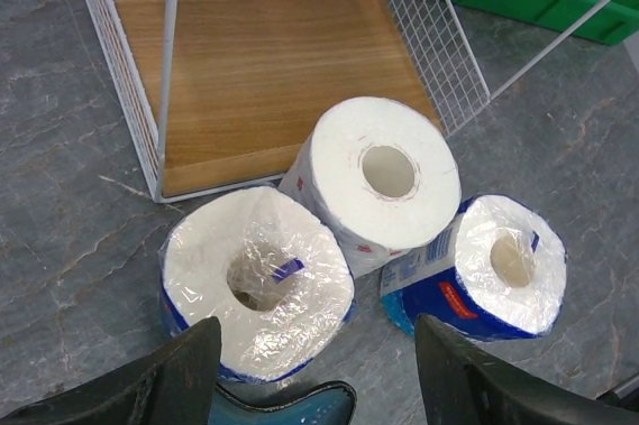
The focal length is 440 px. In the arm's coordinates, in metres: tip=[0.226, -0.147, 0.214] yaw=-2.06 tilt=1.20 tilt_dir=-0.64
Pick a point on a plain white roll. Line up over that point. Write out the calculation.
Plain white roll: at (374, 171)
Spot straight below the gripper: (258, 354)
Offset right in the picture ≈ 0.075 m
Offset up in the picture ≈ 0.124 m
Picture right, in the arm's axes = (cos(yaw), sin(yaw)) = (cos(-2.06), sin(-2.06)) = (-0.470, -0.883)
Picture up, in the arm's axes = (-sin(yaw), cos(yaw)) = (0.883, -0.470)
Move = offset right * picture right + offset up * picture up = 0.075 * (-0.470, -0.883) + 0.124 * (0.883, -0.470) = (0.074, -0.125) m
New position = tip + move = (0.226, -0.147) + (0.074, -0.125) = (0.300, -0.272) m
Distance to move = sqrt(0.074^2 + (-0.125)^2) = 0.145 m
Lined up to begin with (within 0.02 m)? 0.145 >= 0.02, so no
